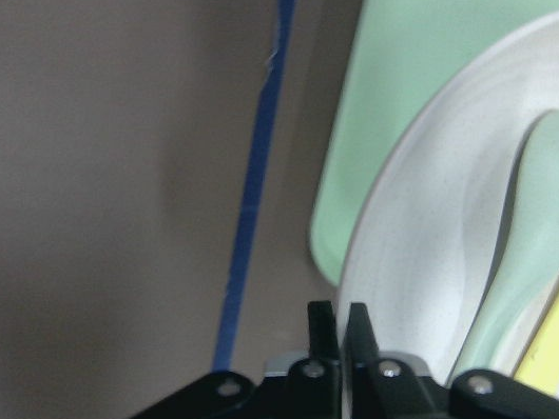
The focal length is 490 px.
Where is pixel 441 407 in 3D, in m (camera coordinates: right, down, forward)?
(0.034, 0.041, 0.101)

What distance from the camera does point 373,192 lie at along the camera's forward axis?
0.430 feet

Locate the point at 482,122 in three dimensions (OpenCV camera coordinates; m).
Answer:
(0.062, -0.027, 0.148)

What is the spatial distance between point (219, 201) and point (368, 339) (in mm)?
129

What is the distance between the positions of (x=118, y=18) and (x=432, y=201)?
0.495 ft

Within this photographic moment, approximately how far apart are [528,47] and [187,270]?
0.570 feet

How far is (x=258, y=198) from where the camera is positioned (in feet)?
0.808

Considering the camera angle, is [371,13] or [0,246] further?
[371,13]

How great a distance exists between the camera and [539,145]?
16.2cm

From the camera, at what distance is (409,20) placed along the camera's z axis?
0.824 ft

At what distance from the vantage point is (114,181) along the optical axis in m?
0.224

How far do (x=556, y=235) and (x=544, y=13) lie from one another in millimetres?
163

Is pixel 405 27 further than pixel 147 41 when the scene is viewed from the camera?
Yes

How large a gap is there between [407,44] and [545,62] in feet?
0.390

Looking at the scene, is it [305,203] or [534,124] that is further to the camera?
[305,203]

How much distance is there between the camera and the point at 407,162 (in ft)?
0.452

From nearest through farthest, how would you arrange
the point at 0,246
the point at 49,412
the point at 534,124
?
the point at 534,124
the point at 0,246
the point at 49,412

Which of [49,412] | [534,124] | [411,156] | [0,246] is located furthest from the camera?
[49,412]

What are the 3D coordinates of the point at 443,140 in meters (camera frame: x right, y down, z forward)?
(0.048, -0.020, 0.143)

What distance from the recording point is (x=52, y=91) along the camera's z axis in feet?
0.686

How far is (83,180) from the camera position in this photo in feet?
0.721

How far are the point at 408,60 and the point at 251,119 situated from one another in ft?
0.294

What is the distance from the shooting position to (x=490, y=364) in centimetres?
18.3
